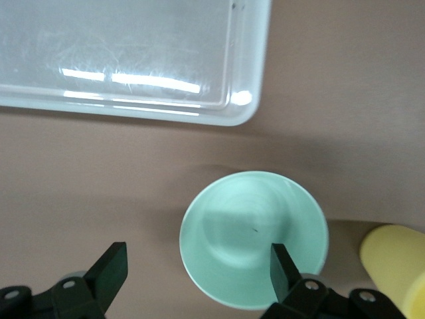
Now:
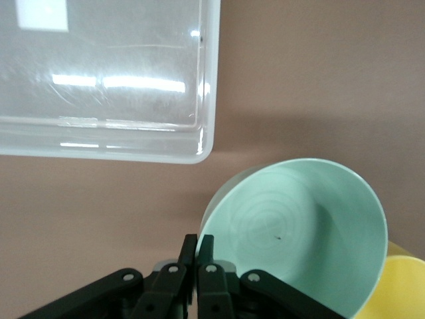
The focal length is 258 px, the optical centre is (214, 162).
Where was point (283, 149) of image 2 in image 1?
[318, 134]
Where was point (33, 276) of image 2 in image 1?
[25, 272]
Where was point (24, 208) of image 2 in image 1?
[21, 191]
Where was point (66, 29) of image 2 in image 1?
out of view
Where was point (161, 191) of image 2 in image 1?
[178, 177]
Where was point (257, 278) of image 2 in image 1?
on the gripper
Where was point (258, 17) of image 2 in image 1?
out of view
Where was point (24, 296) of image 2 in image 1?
hidden
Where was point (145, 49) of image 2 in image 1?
[170, 14]
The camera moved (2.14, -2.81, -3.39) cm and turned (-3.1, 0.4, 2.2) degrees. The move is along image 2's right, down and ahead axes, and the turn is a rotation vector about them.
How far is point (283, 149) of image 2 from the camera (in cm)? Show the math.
Same point in image 1: (318, 134)
Lens distortion: small
Corrected for the turn = (318, 134) rotated by (3.1, -0.4, -2.2) degrees = (315, 116)
Parallax in y = 116 - 149 = -33 px
Pixels from centre = 116 - 162 = -46 px
Depth = (focal length * move down - pixels from centre * move ahead) / parallax = (258 * (-2.81) - (-46) * (-3.39)) / (-33) = (-724.98 - 155.94) / (-33) = -880.92 / (-33) = 26.7 cm
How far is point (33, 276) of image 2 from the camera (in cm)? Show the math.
Same point in image 1: (25, 272)
Lens distortion: small
Corrected for the turn = (25, 272) rotated by (3.1, -0.4, -2.2) degrees = (30, 263)
Parallax in y = 263 - 276 = -13 px
Pixels from centre = 263 - 162 = 101 px
Depth = (focal length * move down - pixels from centre * move ahead) / parallax = (258 * (-2.81) - 101 * (-3.39)) / (-13) = (-724.98 - (-342.39)) / (-13) = -382.59 / (-13) = 29.4 cm
